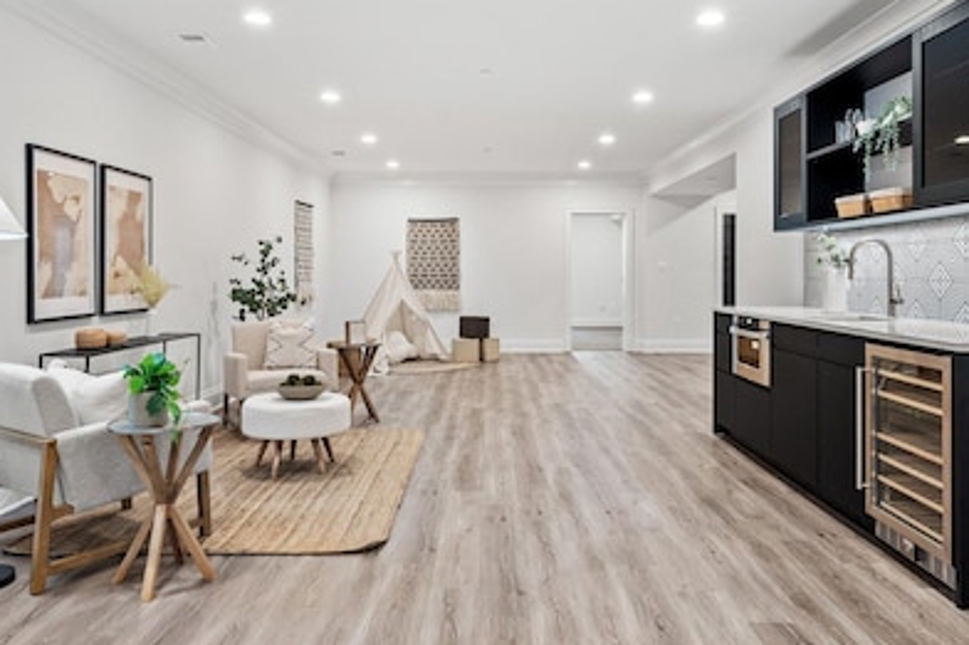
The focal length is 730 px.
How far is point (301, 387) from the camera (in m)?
4.441
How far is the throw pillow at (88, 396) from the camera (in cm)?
311.7
